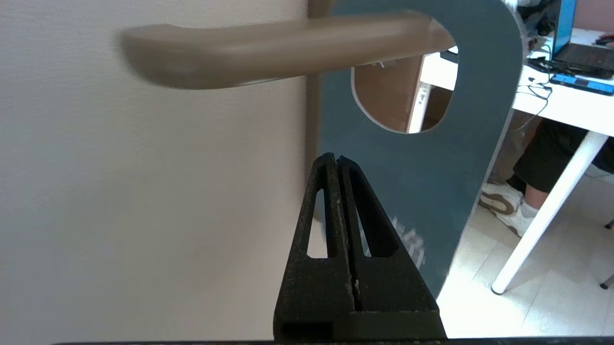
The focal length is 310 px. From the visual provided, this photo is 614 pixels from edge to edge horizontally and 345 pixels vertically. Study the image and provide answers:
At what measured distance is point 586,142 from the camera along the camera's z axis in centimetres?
77.0

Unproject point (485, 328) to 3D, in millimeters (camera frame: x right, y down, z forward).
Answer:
(608, 511, 1047)

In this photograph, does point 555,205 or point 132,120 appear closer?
point 132,120

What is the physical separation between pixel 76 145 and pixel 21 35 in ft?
0.15

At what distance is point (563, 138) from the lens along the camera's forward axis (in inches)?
44.63

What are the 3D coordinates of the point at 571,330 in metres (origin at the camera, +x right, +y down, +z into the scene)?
(0.892, 0.512, 1.039)

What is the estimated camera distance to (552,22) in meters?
1.18

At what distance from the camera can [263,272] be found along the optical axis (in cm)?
28.1

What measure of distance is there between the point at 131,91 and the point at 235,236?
12.8 cm

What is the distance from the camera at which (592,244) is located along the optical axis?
1322mm

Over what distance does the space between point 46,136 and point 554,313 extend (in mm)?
1465

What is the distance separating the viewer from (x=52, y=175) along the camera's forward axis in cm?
14.4

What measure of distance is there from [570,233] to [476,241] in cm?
44.5

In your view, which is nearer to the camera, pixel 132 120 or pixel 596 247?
pixel 132 120

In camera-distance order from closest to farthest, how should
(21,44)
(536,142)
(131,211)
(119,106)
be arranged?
(21,44) < (119,106) < (131,211) < (536,142)

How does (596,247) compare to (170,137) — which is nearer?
(170,137)

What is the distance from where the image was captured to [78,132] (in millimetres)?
141

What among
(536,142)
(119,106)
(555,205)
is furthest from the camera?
(536,142)

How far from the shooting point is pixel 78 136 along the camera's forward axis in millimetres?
142

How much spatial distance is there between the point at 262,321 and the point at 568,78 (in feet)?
3.46

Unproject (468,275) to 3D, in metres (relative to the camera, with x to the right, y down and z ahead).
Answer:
(0.637, 0.380, 1.215)

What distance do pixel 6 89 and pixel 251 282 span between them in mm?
215

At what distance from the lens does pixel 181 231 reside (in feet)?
0.67
